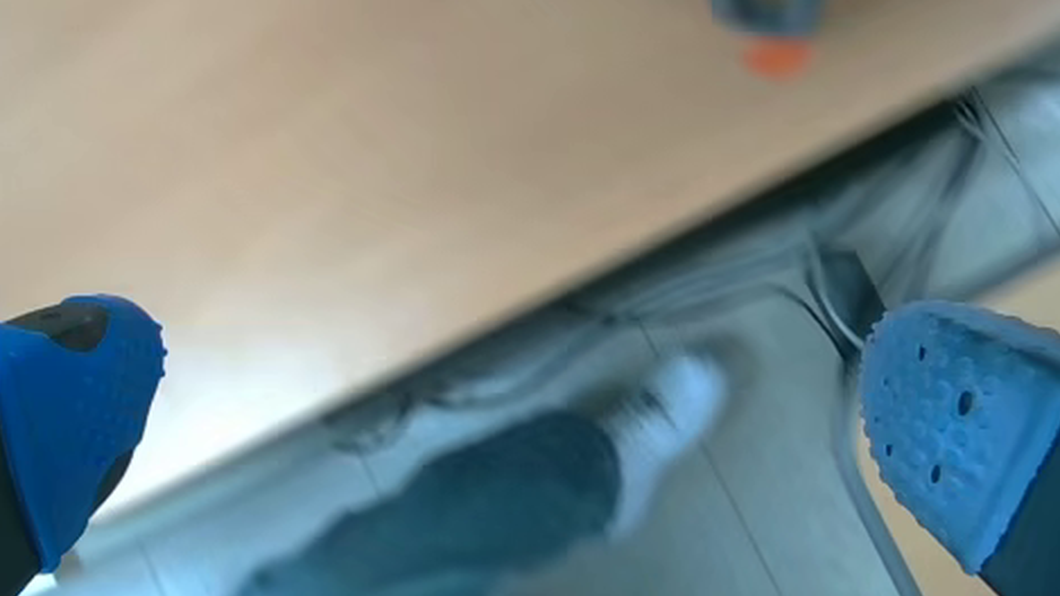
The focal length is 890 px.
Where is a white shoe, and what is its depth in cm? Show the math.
Pixel: (665, 418)
Endpoints: (608, 408), (677, 459)
Apparent size = sqrt((677 - 608)^2 + (459 - 408)^2) = 86 px
True size ≈ 10.2 cm
Distance from the camera = focal length * true size / apparent size = 890 * 10.2 / 86 = 105.6 cm
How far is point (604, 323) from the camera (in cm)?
117.8
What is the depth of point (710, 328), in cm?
112.7
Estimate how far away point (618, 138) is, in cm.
43.3
